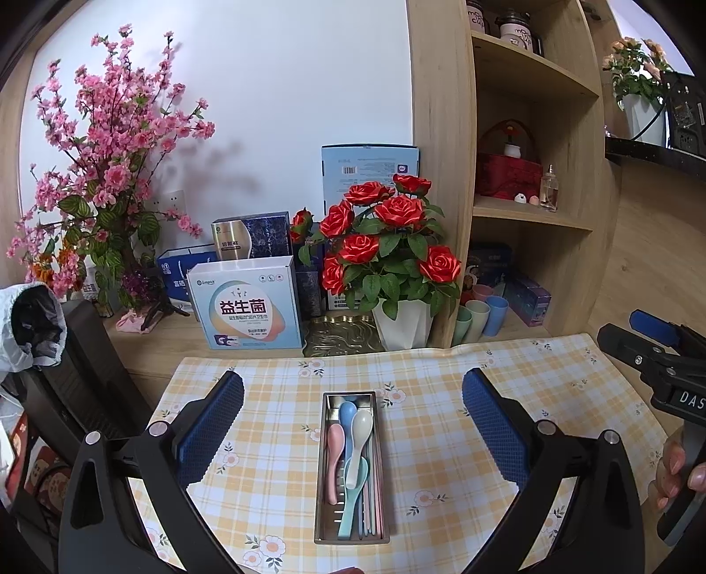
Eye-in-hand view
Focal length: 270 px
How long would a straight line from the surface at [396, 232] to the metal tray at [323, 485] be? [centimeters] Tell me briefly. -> Around 42.6 centimeters, point to point.
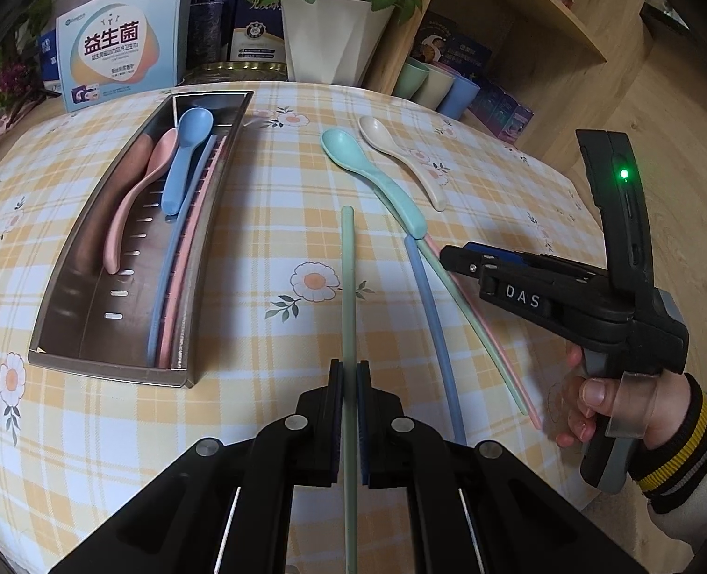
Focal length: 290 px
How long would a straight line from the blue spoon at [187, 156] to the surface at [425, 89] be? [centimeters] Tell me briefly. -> Around 44.9 centimeters, point to point.
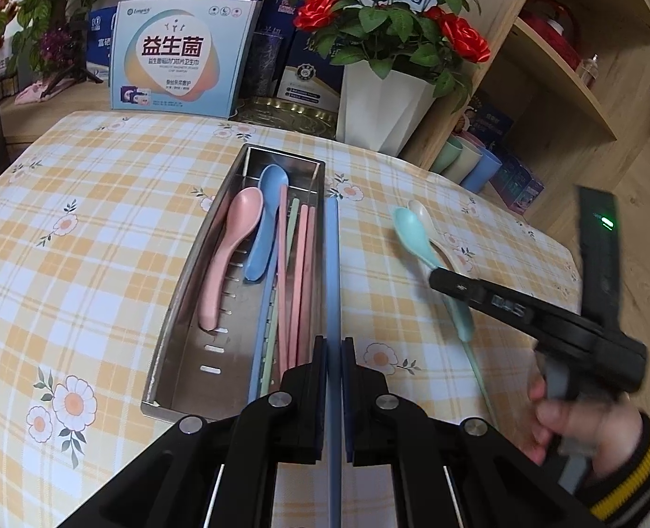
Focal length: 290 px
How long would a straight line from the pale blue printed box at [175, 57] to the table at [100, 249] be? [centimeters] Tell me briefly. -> Around 39.7 centimeters, point to point.
